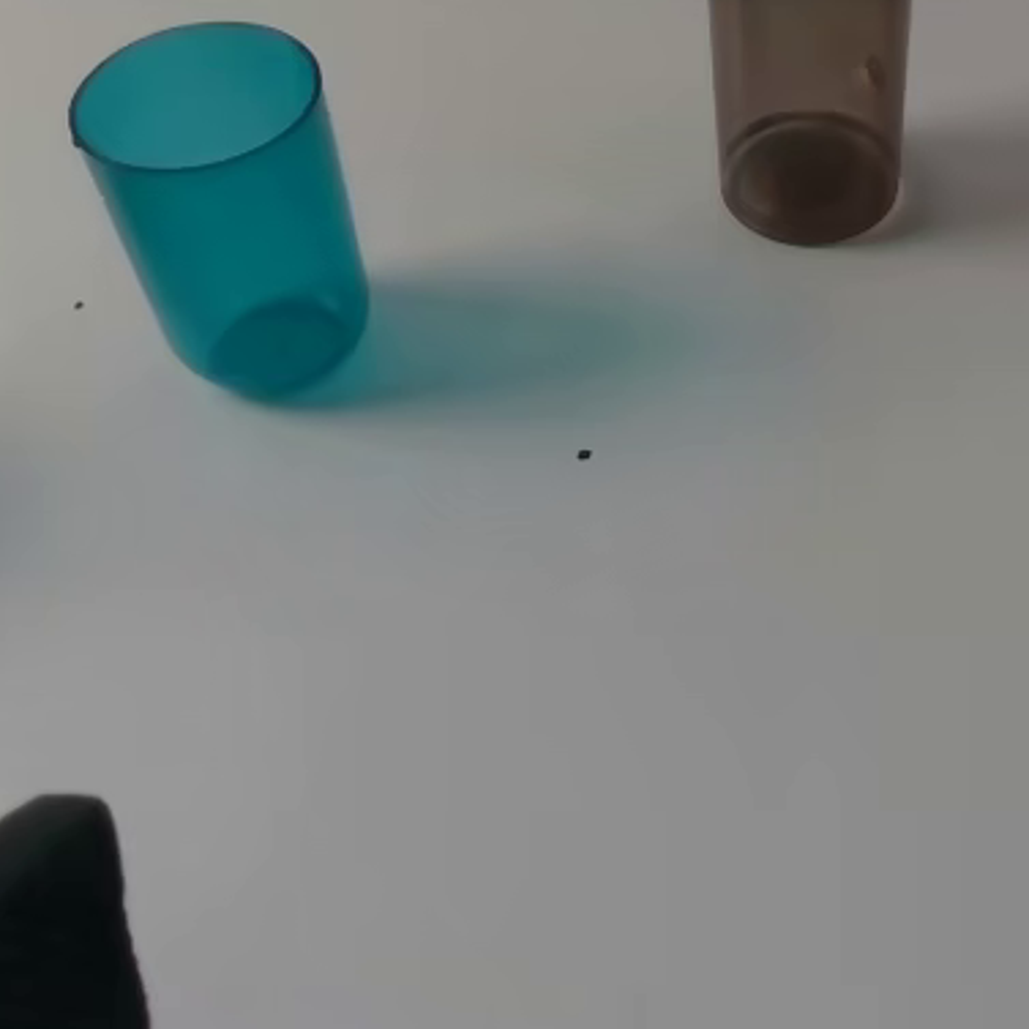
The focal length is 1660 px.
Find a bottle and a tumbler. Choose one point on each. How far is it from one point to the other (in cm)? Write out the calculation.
Bottle: at (812, 9), depth ≈ 45.3 cm
Tumbler: at (222, 208), depth ≈ 42.3 cm
Difference across the image ≈ 16.2 cm
Depth difference = 45.3 − 42.3 = 3.0 cm
Total distance = √(difference across the image² + depth difference²) = √(16.2² + 3.0²) = 16.5 cm
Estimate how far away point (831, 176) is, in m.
0.497
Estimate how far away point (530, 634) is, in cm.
42.0
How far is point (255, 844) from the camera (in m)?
0.381
